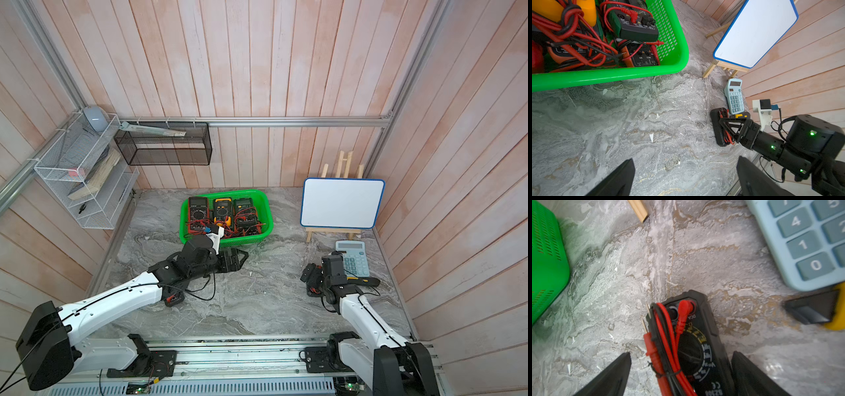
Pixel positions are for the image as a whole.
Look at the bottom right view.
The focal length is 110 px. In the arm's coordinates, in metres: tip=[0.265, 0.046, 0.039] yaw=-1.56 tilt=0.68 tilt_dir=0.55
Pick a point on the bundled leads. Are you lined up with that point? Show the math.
Bundled leads: pixel (666, 335)
Going straight down, the gripper lands at: (682, 359)
Gap right in the picture ≈ -0.009 m
Gap up in the picture ≈ 0.020 m
Picture right, in the arm's axes = (cos(yaw), sin(yaw)) = (cos(-1.56), sin(-1.56)) = (0.011, -1.000)
Picture up, in the arm's axes = (-sin(yaw), cos(yaw)) = (1.000, 0.011)
Move = gap right × picture right + gap up × picture up = -0.009 × (0.011, -1.000) + 0.020 × (1.000, 0.011) = (0.020, 0.009) m
Target = tip + move = (0.265, 0.046) + (0.020, 0.009) = (0.285, 0.055) m
Distance to move = √(0.020² + 0.009²) = 0.022 m
Lined up (within 0.02 m)? 0.022 ≥ 0.02, so no
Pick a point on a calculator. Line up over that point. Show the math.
Calculator: pixel (802, 242)
Going straight down, the gripper lands at: (682, 359)
Gap right in the picture ≈ 0.094 m
Gap up in the picture ≈ 0.089 m
Picture right, in the arm's axes = (cos(yaw), sin(yaw)) = (cos(-1.56), sin(-1.56)) = (0.011, -1.000)
Picture up, in the arm's axes = (-sin(yaw), cos(yaw)) = (1.000, 0.011)
Move = gap right × picture right + gap up × picture up = 0.094 × (0.011, -1.000) + 0.089 × (1.000, 0.011) = (0.090, -0.093) m
Target = tip + move = (0.265, 0.046) + (0.090, -0.093) = (0.355, -0.047) m
Distance to move = √(0.090² + (-0.093)²) = 0.129 m
Lined up already (within 0.02 m)? 0.129 ≥ 0.02, so no
